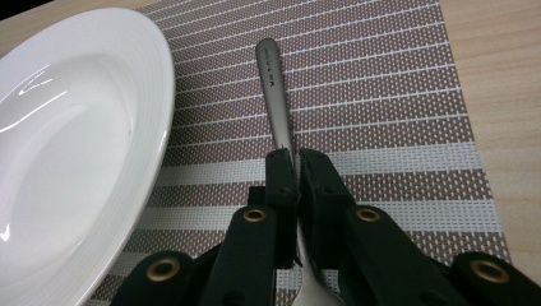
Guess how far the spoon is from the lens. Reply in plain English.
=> Approximately 142 mm.
